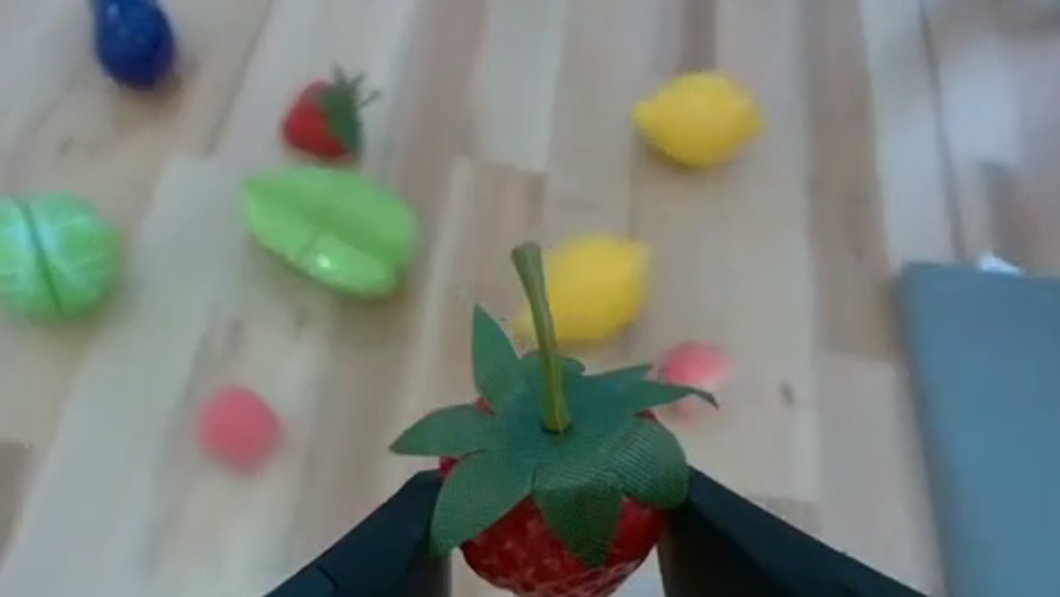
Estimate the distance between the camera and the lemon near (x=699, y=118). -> 34.2 centimetres
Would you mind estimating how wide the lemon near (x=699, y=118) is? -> 4.9 centimetres
